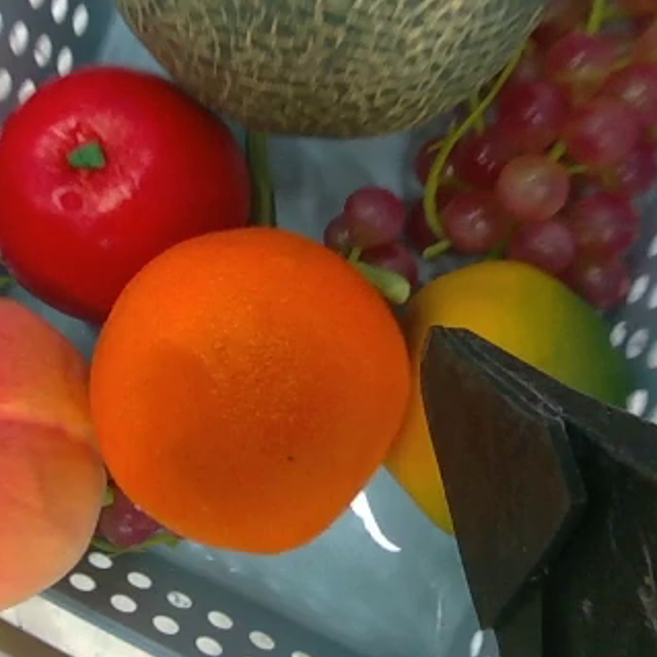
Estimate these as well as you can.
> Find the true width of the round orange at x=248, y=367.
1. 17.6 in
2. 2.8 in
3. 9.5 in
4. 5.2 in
2
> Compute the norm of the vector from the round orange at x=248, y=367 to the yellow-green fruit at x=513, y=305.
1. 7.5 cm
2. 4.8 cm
1
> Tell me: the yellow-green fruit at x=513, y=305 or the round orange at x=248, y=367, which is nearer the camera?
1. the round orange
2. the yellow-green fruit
1
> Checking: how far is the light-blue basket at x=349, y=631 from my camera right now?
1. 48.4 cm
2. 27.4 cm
2
